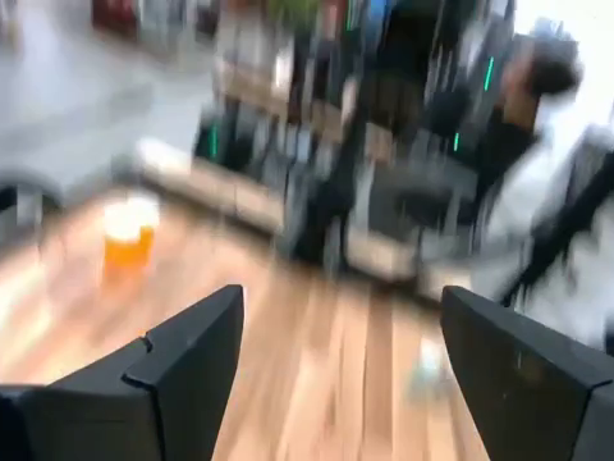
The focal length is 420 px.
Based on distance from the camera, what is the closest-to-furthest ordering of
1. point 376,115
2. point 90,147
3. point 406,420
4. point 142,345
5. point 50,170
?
point 142,345
point 376,115
point 406,420
point 50,170
point 90,147

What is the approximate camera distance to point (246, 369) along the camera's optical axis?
0.517 metres

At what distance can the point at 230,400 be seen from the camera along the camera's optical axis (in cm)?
47.4

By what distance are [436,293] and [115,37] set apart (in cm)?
512.1

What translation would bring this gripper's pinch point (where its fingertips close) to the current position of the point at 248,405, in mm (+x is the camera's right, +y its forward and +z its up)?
(-79, 368, -182)

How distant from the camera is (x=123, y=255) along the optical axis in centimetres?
56.4

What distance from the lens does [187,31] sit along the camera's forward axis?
4638 mm

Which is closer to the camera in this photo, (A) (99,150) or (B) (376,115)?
(B) (376,115)

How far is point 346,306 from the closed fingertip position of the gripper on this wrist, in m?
0.600

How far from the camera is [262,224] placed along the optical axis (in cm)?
79.0

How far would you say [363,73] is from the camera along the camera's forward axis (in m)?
0.368

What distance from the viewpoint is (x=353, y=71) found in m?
0.371

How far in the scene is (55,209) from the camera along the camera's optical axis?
608mm

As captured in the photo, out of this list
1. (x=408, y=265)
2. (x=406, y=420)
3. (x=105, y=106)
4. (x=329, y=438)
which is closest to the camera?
(x=329, y=438)

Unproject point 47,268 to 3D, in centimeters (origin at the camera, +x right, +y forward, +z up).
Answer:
(-33.6, 53.7, -4.9)

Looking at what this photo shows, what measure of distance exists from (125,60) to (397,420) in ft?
15.528

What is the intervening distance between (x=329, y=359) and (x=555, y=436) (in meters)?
0.536

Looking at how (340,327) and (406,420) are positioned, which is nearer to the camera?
(406,420)

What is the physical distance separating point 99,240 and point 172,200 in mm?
168

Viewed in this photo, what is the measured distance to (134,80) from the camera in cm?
391.5

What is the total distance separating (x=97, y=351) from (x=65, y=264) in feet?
0.504

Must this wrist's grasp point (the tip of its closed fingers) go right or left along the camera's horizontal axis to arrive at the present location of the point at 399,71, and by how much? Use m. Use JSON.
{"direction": "right", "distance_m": 0.069}

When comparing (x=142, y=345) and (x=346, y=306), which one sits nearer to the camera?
(x=142, y=345)

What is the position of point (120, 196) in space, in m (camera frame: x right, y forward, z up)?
(-0.323, 0.720, 0.059)

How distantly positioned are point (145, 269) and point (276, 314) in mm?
203

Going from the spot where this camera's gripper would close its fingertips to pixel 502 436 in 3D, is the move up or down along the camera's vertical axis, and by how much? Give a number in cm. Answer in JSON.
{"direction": "down", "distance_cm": 2.1}

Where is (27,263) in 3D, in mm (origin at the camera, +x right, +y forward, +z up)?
(-362, 535, -42)
